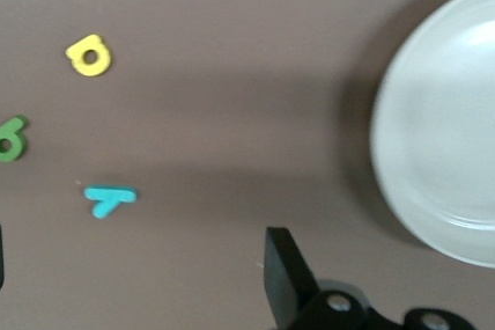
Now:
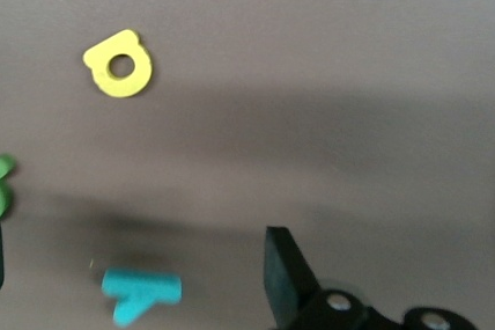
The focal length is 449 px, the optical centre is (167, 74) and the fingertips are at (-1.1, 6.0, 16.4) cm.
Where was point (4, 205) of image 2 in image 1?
[21, 147]
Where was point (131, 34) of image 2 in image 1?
[96, 37]
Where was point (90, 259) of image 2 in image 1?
[77, 178]
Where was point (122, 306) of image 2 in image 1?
[98, 206]
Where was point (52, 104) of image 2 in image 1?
[47, 82]
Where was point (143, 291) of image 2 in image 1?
[112, 196]
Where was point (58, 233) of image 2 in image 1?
[57, 163]
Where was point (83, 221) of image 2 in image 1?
[73, 155]
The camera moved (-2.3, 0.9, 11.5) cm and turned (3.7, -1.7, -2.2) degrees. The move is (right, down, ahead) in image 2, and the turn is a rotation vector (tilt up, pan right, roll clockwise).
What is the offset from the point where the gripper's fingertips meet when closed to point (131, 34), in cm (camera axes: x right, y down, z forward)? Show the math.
Same point in image 1: (96, 37)
Lens distortion: small
With the camera's turn undone = (96, 37) rotated by (-3.7, 1.7, 2.2) degrees = (111, 64)
Shift in y = 64 - 34 = 30 px
Pixels from centre = 64 - 74 = -10 px
Depth = (focal length * move down - pixels from centre * move ahead) / shift = (449 * 0.9 - (-10) * 11.5) / 30 = (404.1 - (-115)) / 30 = 519.1 / 30 = 17.3 cm
Right of the camera = (x - centre x) * depth / focal length = (131 - 167) * 17.3 / 449 = -1.4 cm
Down from the camera = (y - centre y) * depth / focal length = (34 - 74) * 17.3 / 449 = -1.5 cm
From the fingertips = (right, down, depth) - fingertips = (-1.4, -1.5, 17.3) - (-1.1, 6.0, 16.4) = (-0.3, -7.5, 0.9) cm
Between the fingers? no
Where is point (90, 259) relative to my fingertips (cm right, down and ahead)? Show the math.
Same point in image 1: (77, 178)
Lens distortion: small
With the camera's turn undone = (77, 178) rotated by (-3.7, 1.7, 2.2) degrees = (85, 205)
Shift in y = 205 - 259 = -54 px
Pixels from centre = 205 - 74 = 131 px
Depth = (focal length * move down - pixels from centre * move ahead) / shift = (449 * 0.9 - 131 * 11.5) / (-54) = (404.1 - 1506.5) / (-54) = -1102.4 / (-54) = 20.4 cm
Right of the camera = (x - centre x) * depth / focal length = (90 - 167) * 20.4 / 449 = -3.5 cm
Down from the camera = (y - centre y) * depth / focal length = (259 - 74) * 20.4 / 449 = 8.4 cm
From the fingertips = (right, down, depth) - fingertips = (-3.5, 8.4, 20.4) - (-1.1, 6.0, 16.4) = (-2.4, 2.4, 4.0) cm
Between the fingers? no
